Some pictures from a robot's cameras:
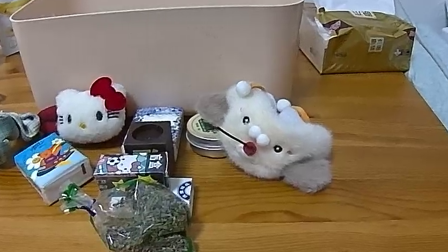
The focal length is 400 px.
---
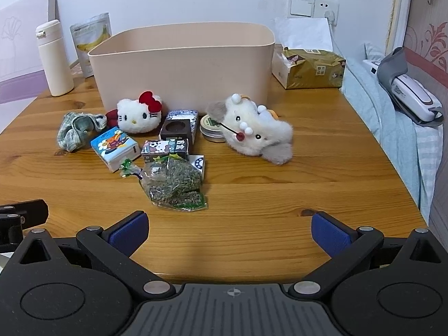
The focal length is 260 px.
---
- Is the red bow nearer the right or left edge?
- Left
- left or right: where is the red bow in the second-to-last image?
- Left
